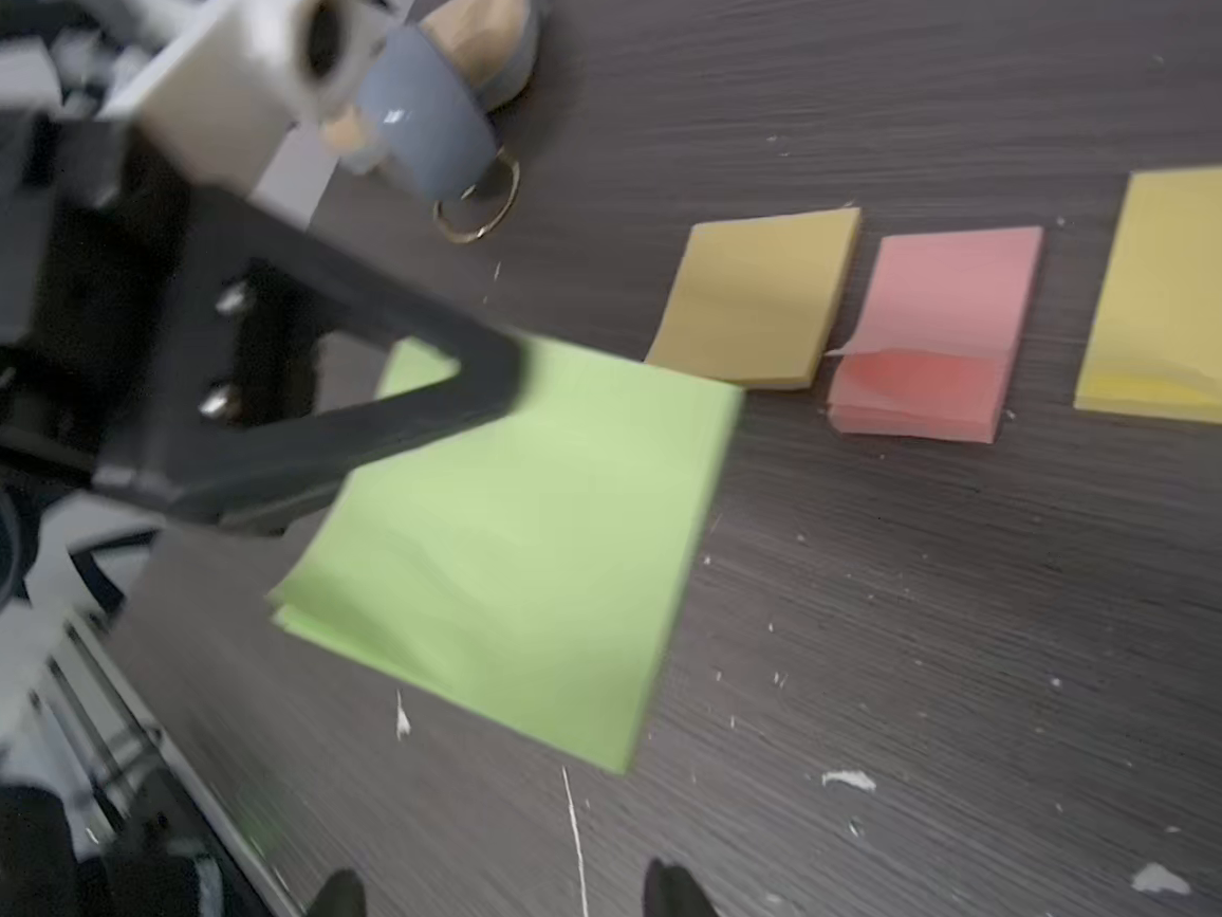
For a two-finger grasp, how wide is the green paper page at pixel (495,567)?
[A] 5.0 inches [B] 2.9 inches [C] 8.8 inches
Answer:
[B] 2.9 inches
